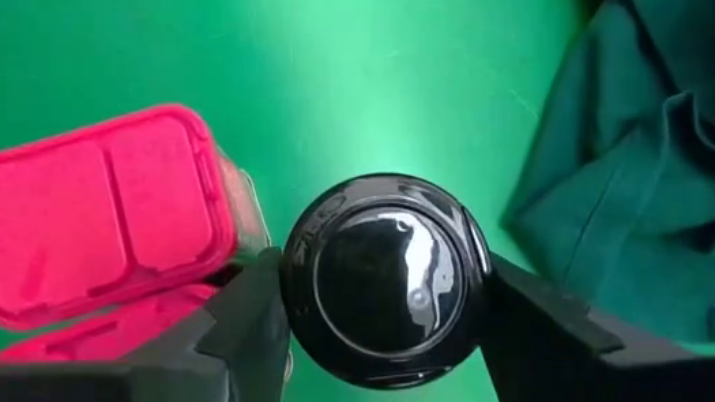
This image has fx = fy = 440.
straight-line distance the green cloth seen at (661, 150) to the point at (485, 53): 87 millimeters
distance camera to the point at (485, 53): 217 millimeters
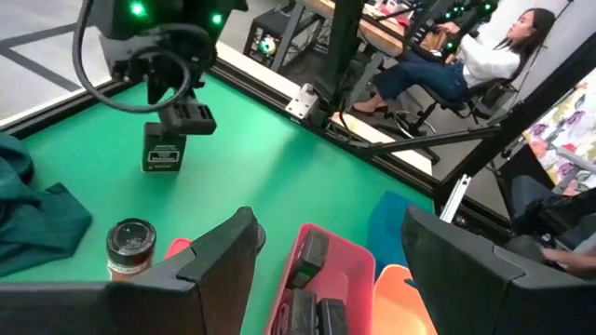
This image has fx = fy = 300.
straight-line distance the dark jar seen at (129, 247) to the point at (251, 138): 391 millimeters
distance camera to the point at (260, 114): 724 millimeters
